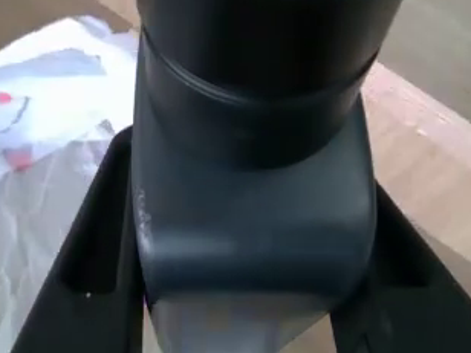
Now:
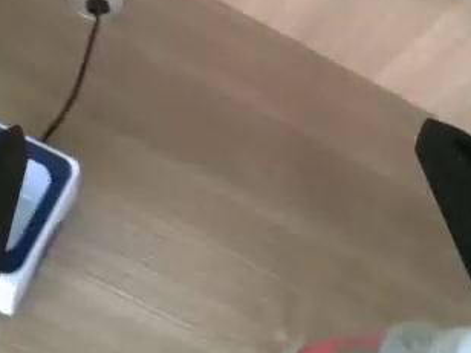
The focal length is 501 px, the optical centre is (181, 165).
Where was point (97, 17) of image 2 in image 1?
hidden
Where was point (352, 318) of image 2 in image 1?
out of view
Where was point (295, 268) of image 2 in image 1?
out of view
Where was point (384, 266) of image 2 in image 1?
out of view
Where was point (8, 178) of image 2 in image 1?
on the gripper
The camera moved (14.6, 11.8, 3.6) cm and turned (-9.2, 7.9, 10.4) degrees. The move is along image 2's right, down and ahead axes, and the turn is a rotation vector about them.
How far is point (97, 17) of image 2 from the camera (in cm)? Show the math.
Match in image 1: hidden, so can't triangulate
Depth ≈ 50.5 cm
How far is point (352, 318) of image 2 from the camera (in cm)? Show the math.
Match in image 1: out of view, so can't triangulate
Depth ≈ 46.1 cm
